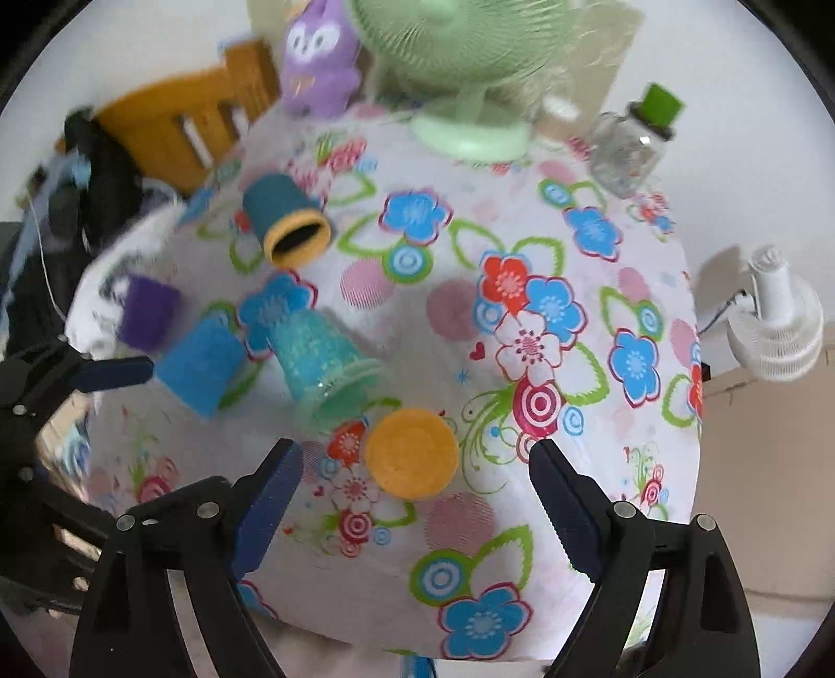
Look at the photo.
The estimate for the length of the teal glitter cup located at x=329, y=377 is 10 cm.
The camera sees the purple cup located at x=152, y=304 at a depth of 23 cm.
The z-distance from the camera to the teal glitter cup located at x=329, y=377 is 20 cm.
